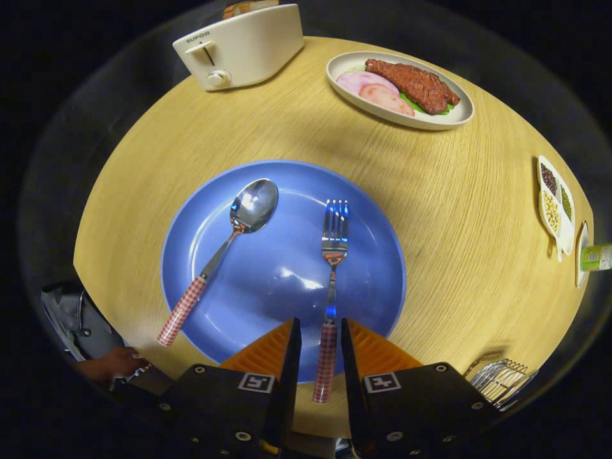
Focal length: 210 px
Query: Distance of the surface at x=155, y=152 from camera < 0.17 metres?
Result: No.
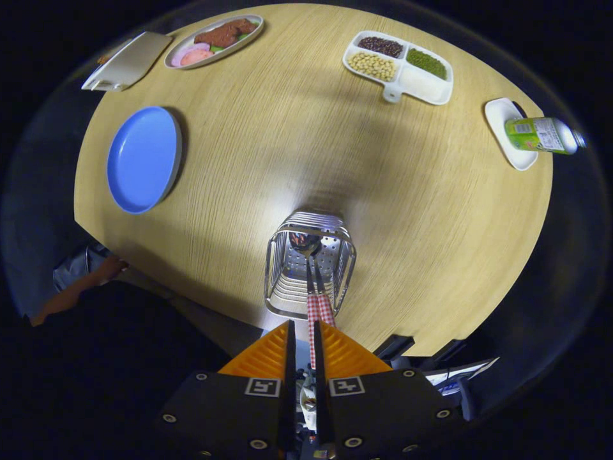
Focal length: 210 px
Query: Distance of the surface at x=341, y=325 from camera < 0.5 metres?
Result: Yes.
